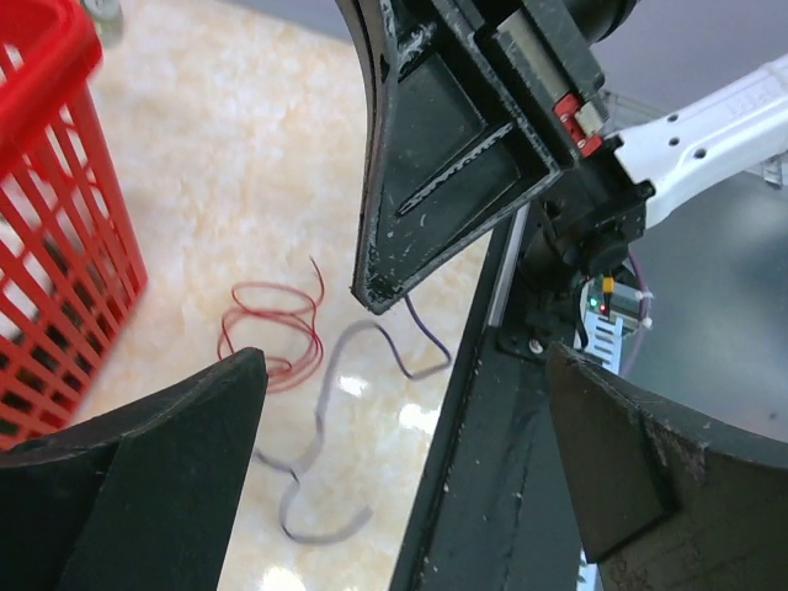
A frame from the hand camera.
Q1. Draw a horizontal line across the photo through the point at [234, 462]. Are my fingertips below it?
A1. no

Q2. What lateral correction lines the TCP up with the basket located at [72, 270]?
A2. 203 millimetres to the left

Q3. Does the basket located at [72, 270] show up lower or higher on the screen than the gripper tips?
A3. higher

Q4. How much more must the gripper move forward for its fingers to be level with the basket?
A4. 116 millimetres

